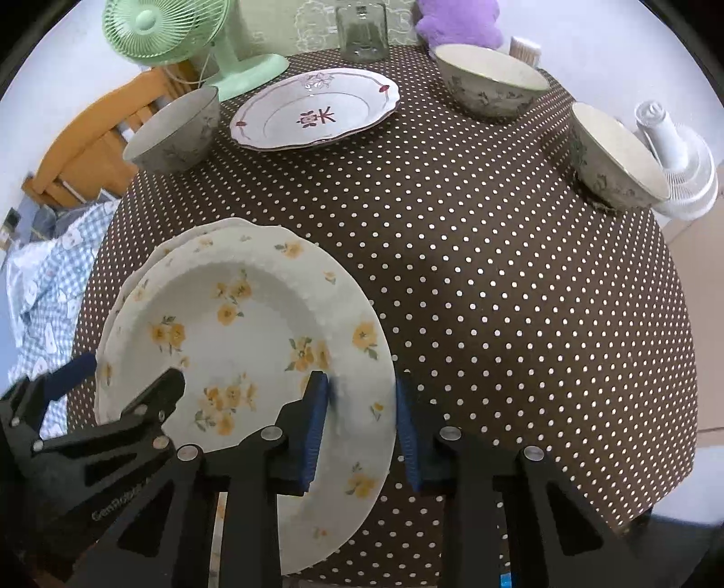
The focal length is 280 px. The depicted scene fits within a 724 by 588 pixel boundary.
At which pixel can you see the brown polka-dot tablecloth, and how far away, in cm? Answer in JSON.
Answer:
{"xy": [474, 271], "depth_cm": 17.3}

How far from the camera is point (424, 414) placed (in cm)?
8.9

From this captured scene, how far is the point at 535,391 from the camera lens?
0.144 m

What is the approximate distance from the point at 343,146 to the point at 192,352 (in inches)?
8.36

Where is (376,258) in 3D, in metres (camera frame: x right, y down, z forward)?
(0.011, -0.034, 0.182)

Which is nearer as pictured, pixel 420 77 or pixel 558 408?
pixel 558 408

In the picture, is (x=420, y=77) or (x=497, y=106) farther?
(x=420, y=77)

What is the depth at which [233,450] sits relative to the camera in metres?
0.069

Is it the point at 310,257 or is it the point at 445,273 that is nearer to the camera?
the point at 310,257

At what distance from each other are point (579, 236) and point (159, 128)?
45.2cm

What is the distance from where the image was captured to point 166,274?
14.6 cm

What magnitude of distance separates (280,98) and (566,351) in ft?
1.216

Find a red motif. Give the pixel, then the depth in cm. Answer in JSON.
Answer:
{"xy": [321, 116], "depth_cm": 23.9}

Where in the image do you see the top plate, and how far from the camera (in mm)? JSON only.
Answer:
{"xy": [244, 343], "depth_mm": 152}

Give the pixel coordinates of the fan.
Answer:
[167,31]

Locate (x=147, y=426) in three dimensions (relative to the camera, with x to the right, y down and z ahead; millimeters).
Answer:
(-88, 48, 83)

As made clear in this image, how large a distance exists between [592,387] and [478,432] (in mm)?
93

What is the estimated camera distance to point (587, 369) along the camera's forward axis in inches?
5.63

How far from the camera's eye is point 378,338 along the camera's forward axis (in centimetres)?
11.9

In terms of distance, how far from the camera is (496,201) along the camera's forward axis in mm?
191

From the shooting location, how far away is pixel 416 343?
0.162 m
